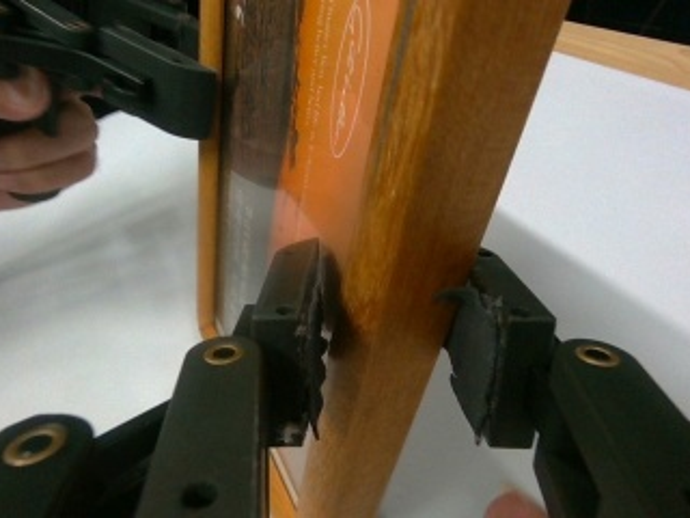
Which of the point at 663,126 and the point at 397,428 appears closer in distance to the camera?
the point at 397,428

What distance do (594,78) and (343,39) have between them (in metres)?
0.299

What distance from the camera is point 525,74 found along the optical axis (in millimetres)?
65

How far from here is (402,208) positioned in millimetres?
69

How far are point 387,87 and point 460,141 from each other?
1.3 centimetres

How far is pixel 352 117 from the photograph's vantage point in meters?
0.077

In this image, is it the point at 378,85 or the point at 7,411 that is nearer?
the point at 378,85

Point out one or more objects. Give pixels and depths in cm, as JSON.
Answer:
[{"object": "rail", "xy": [438, 162], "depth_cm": 6.6}]

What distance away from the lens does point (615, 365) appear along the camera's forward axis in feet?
0.216

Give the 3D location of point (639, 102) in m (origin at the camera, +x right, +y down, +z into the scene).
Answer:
(0.177, -0.094, 0.283)

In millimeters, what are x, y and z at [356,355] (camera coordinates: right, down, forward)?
(2, 17, 85)

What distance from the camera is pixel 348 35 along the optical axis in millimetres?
78

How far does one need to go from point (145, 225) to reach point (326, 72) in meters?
0.266

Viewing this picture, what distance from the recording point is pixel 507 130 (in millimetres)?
69

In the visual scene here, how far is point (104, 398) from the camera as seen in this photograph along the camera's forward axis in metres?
0.219

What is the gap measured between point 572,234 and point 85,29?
0.701 ft

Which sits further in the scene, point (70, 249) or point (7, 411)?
point (70, 249)

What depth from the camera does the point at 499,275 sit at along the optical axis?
8.3 cm
